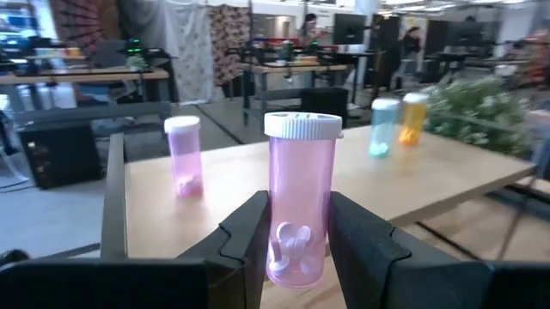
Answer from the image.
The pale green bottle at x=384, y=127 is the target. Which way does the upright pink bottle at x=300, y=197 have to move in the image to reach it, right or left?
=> right
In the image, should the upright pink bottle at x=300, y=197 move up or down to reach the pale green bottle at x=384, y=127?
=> up
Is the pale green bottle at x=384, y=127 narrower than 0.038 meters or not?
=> yep
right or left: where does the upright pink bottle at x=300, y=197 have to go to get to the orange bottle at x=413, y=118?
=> right
